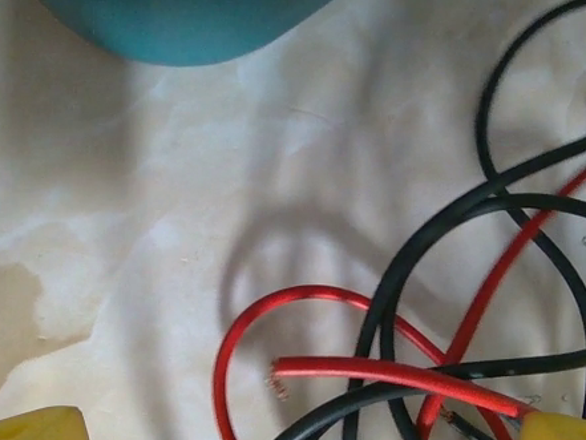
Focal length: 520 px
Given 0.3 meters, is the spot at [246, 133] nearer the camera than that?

yep

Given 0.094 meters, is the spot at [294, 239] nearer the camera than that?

nope

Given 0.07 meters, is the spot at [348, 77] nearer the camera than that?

nope

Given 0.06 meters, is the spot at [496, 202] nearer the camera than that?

nope

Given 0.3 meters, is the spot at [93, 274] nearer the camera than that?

yep

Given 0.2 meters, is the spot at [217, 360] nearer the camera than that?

yep

